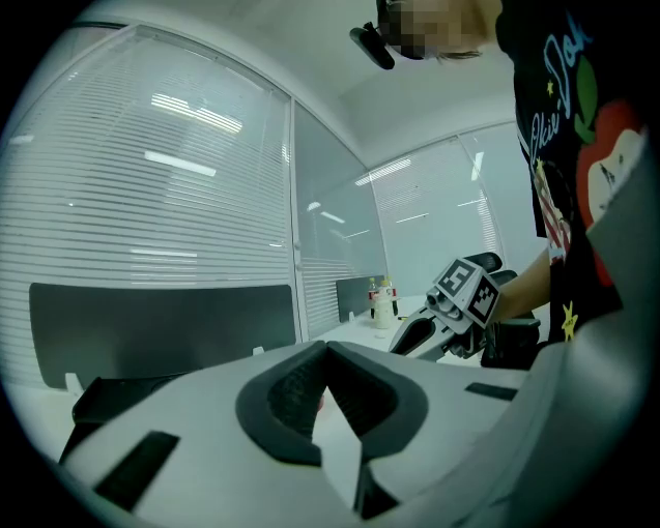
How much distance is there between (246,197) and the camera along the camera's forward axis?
52.3 centimetres

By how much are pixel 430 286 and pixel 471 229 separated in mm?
681

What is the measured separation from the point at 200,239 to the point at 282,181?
0.462m

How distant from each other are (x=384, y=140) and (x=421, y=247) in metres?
1.411

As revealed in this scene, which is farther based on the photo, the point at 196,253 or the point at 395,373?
the point at 196,253

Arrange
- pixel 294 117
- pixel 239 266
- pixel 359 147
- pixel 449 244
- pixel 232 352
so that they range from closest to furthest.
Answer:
pixel 232 352 < pixel 239 266 < pixel 294 117 < pixel 449 244 < pixel 359 147

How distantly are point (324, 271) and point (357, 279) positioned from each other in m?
0.303

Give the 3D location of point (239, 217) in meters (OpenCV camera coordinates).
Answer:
(-0.319, -0.163, 0.496)

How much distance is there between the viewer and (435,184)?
4.412 feet

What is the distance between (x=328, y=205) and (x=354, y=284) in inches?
20.60

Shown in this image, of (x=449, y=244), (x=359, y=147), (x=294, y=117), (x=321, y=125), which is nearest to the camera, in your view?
(x=294, y=117)

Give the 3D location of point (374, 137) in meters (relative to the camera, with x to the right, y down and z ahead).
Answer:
(0.587, -1.651, 1.658)

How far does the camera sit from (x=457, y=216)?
1.238m

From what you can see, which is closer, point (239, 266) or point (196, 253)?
point (196, 253)

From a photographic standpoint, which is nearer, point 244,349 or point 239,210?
point 244,349

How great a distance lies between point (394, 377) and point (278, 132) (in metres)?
1.067

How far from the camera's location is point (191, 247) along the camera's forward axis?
361 millimetres

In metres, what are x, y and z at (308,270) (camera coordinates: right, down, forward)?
(-0.101, 0.031, 0.717)

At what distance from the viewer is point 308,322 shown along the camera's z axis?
654mm

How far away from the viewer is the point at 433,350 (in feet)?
0.584

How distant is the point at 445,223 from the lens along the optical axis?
131.2cm

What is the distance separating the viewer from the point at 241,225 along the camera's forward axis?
50.0 centimetres

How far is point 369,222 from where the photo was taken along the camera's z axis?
1.452 meters
